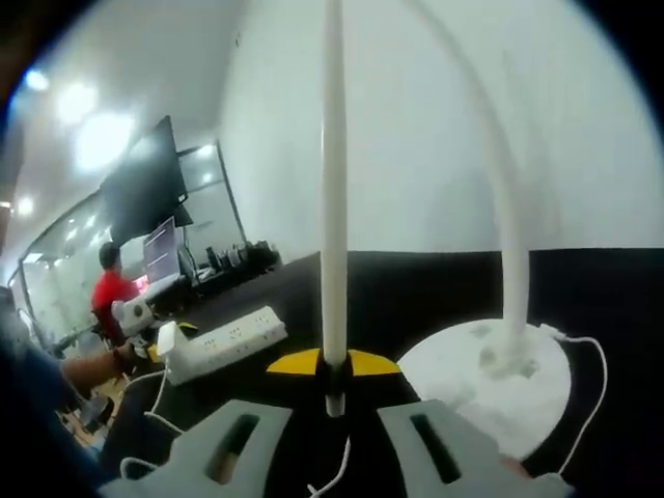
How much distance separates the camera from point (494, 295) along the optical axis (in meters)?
0.207

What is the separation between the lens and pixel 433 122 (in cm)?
33.5

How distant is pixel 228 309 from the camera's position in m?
0.519

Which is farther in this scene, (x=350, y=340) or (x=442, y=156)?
(x=442, y=156)

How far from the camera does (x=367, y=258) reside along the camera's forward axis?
56.9 cm

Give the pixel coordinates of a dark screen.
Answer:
(145, 187)

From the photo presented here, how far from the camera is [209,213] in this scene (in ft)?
8.255

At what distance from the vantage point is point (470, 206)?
34.3 cm

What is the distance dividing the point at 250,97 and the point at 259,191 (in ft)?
2.126

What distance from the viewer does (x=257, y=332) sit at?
274 millimetres

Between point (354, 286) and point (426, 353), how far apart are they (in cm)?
25.5

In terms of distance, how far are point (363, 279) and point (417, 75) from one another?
17.40 inches

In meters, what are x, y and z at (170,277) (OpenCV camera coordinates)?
(-0.622, 0.096, 0.661)

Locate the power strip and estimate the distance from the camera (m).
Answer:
(223, 340), 0.266 m

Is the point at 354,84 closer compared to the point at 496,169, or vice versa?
the point at 496,169

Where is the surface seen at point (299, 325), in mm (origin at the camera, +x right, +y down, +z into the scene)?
(-53, 112, 321)

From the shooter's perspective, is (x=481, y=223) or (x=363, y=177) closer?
(x=481, y=223)

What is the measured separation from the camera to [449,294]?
0.257m

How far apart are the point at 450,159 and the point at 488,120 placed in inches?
12.63
